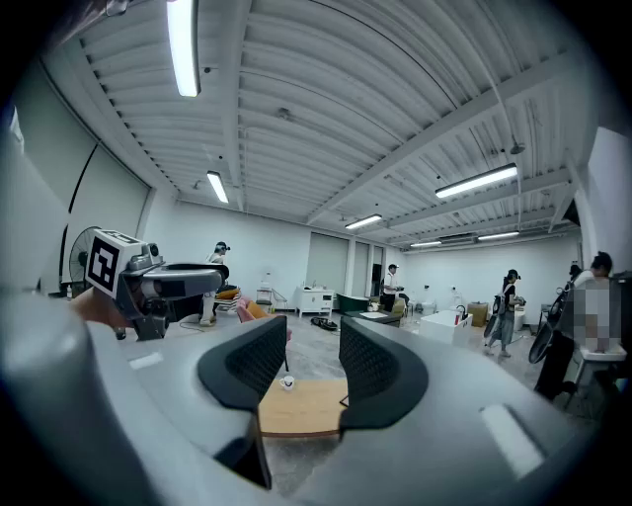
**How much distance separates the camera from the surface at <426, 262> in meters?**
5.02 meters.

**Is the surface at <290, 303> more in the foreground than the surface at <262, 130>? Yes or no?**
No.

**How far off is the surface at <390, 219> from whoever took this picture in meters?**
3.87 meters.

**How far is the surface at <364, 175> away from the surface at <321, 140> in meters?**
0.85 meters.

**Measure the surface at <426, 262> to the surface at <290, 303>, straight line. I need it in meters.**
5.25 meters.

**Let me know the depth of the surface at <270, 302>. I need it in meters.**
3.58 meters.

**i need the depth for the surface at <321, 140>
I need it in meters.**
1.62 meters.

